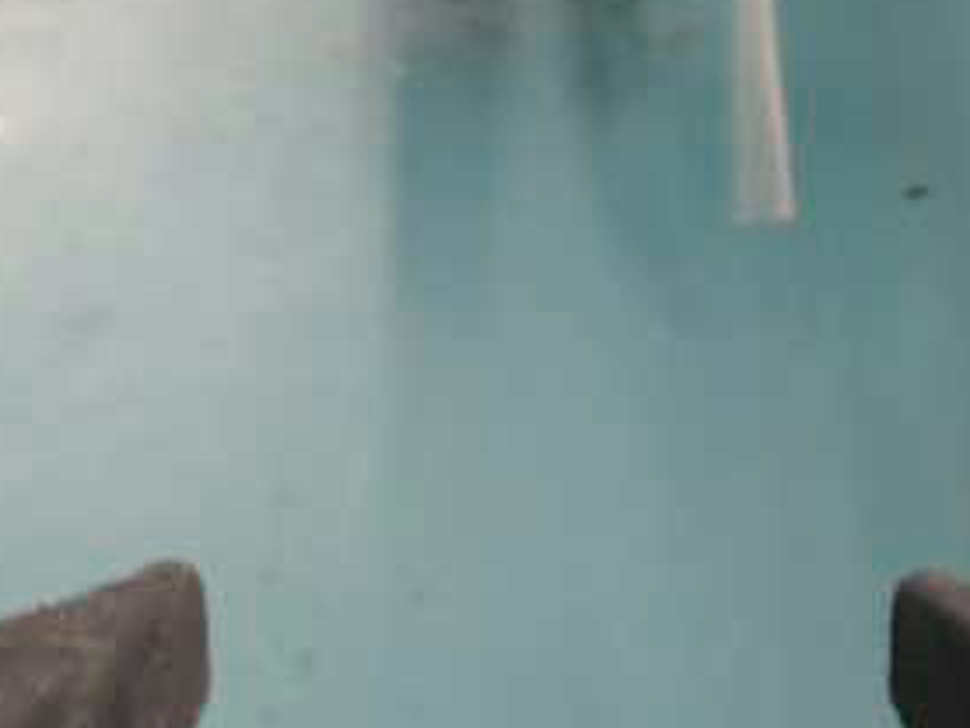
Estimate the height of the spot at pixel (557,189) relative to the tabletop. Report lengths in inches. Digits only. 0.0
